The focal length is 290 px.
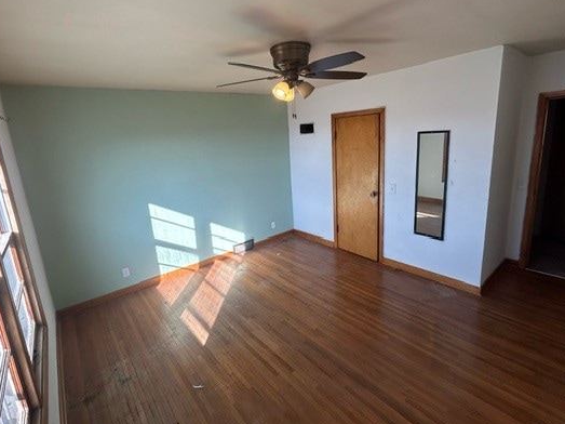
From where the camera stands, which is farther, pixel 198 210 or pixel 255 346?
pixel 198 210

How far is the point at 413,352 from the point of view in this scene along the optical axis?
8.22ft

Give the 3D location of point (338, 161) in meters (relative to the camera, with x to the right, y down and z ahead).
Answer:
(0.80, -0.74, 4.19)

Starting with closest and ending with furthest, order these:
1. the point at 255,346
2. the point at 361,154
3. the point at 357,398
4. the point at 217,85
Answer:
the point at 357,398 → the point at 255,346 → the point at 217,85 → the point at 361,154

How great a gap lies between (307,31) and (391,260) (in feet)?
9.90

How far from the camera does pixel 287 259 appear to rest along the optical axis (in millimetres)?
4308

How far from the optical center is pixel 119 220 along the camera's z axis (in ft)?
10.9

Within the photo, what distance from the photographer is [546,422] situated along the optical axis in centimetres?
194

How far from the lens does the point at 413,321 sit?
2858mm

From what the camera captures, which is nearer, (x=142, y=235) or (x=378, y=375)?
(x=378, y=375)

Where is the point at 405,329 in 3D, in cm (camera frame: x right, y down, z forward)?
(111, 105, 276)

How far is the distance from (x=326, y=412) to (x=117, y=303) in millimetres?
2589

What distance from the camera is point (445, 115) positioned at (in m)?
3.04

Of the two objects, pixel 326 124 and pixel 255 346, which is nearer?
pixel 255 346

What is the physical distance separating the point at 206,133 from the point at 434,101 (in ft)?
9.05

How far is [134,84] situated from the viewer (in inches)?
117

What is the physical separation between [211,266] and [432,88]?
351cm

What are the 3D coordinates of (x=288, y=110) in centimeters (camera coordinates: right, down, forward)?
(9, -168, 467)

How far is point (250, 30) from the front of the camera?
1760 millimetres

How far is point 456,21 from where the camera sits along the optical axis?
189cm

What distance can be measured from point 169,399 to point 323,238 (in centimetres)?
316

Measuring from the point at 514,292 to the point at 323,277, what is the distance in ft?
6.54

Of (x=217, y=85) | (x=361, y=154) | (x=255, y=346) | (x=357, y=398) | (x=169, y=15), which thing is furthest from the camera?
(x=361, y=154)
